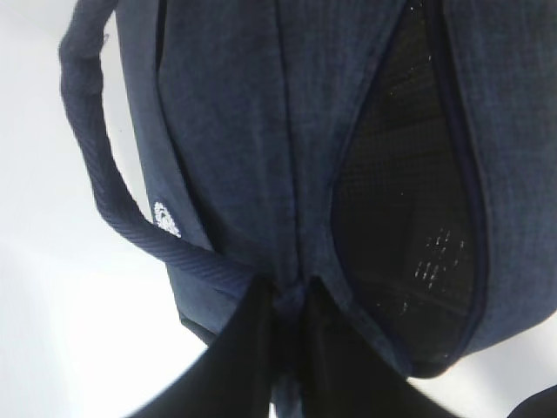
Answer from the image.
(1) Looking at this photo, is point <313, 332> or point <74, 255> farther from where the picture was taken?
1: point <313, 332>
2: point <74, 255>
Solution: 2
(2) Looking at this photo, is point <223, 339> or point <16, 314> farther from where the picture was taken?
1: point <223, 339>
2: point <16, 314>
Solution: 2
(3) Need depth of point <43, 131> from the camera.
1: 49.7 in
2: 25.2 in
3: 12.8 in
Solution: 3
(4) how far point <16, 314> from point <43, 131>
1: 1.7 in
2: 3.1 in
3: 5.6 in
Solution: 3
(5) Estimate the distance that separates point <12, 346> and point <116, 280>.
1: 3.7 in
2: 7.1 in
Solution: 1
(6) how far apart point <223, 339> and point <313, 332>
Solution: 0.7 in
